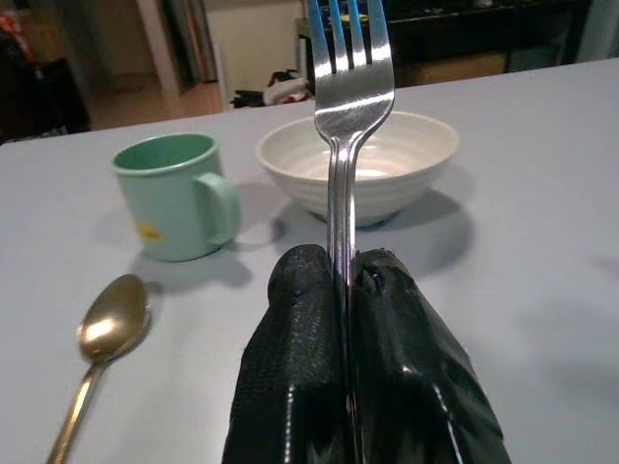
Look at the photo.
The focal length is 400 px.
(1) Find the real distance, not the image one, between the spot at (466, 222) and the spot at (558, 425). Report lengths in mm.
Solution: That's roughly 173mm.
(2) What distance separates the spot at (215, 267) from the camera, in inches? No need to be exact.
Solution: I'd say 12in.
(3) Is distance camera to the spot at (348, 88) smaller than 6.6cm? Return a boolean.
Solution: False
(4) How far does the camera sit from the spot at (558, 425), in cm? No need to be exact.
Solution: Approximately 18cm.
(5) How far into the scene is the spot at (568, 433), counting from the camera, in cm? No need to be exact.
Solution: 18cm, roughly.
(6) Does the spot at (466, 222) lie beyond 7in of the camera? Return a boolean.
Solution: True
